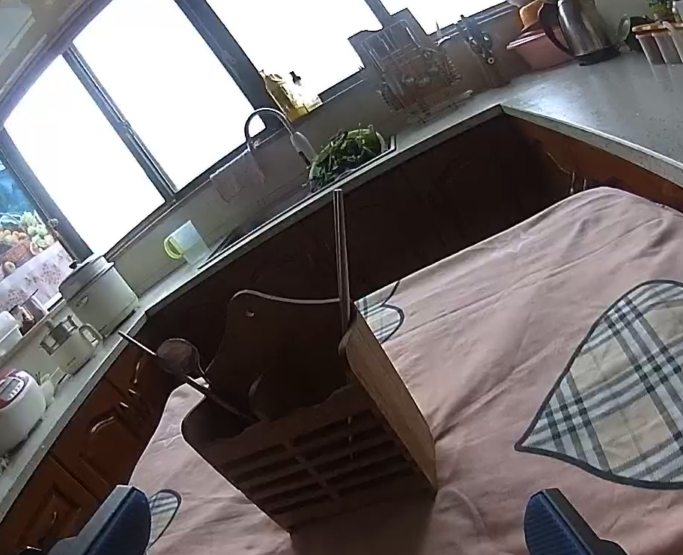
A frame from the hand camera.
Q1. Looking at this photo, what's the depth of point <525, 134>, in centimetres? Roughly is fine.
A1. 114 cm.

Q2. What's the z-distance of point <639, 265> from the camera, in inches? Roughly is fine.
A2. 15 in.

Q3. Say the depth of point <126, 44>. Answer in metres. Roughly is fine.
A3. 1.94 m.

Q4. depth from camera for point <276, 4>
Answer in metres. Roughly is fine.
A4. 1.84 m.

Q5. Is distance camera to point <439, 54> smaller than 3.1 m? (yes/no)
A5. Yes.

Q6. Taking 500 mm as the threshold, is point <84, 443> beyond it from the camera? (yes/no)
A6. Yes.

